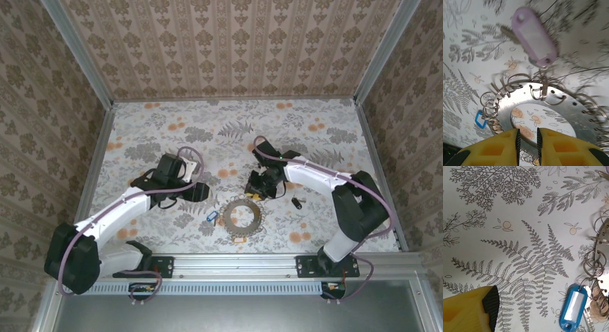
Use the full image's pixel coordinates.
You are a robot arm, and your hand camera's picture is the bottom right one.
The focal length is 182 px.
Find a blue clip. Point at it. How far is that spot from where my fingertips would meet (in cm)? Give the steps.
Where the fingertips would meet: pixel (554, 293), depth: about 9.4 cm
Blue clip: pixel (572, 307), depth: about 19.4 cm
Ahead = object depth - fingertip depth = 19.4 - 9.4 = 10.0 cm
Right of the fingertips: about 2.2 cm
Down from the fingertips: about 5.1 cm
Distance = sqrt(ahead^2 + right^2 + down^2) = sqrt(10.0^2 + 2.2^2 + 5.1^2) = 11.4 cm
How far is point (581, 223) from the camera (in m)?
0.210
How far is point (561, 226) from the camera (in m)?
0.200
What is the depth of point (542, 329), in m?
0.181
